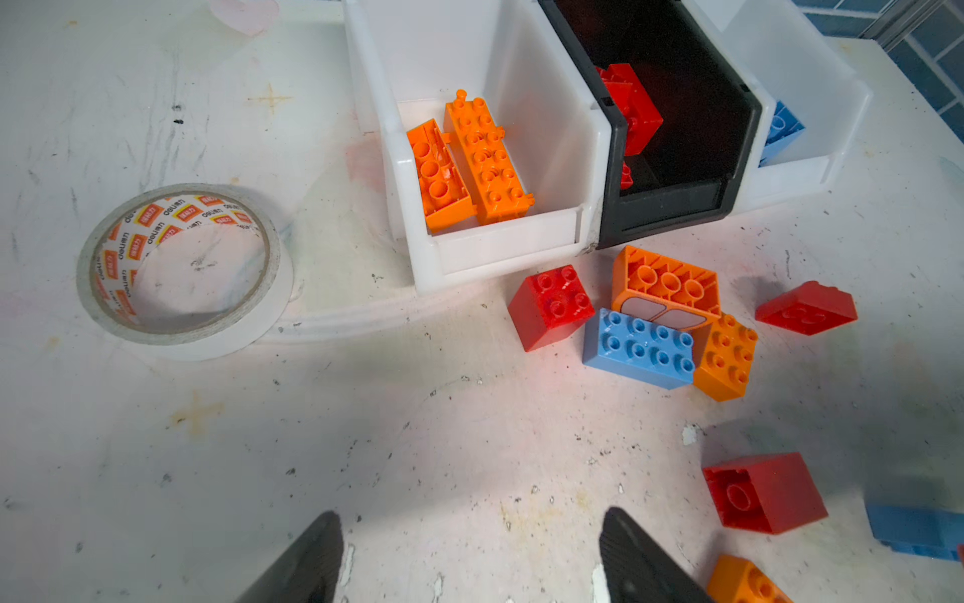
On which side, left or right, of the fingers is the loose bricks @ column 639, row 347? right
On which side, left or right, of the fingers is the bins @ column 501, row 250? right
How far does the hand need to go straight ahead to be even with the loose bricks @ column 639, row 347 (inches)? roughly 4.6 in
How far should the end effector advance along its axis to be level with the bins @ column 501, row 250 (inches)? roughly 5.2 in
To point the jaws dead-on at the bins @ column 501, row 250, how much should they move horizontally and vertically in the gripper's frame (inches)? right: 0.7 in, up: 1.3 in
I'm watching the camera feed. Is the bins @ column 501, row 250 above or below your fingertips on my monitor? above
